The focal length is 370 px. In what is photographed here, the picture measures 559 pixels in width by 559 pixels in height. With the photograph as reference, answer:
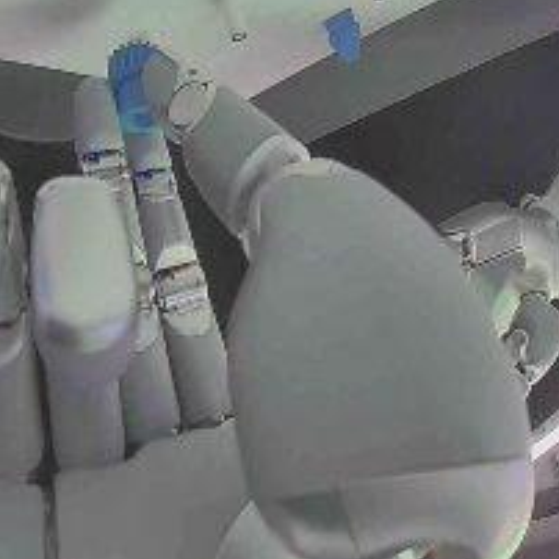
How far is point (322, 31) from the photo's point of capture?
0.754ft

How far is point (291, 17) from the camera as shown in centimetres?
19.6

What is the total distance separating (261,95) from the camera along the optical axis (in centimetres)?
32.0

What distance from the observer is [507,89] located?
2.110 ft

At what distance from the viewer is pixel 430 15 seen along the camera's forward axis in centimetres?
26.2

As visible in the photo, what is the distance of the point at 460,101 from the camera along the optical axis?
0.662m

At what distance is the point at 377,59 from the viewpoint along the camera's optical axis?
0.343m

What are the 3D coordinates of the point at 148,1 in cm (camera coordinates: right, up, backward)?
(-5.4, 9.1, -12.9)

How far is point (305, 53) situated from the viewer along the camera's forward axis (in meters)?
0.259

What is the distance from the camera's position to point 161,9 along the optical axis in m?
0.140
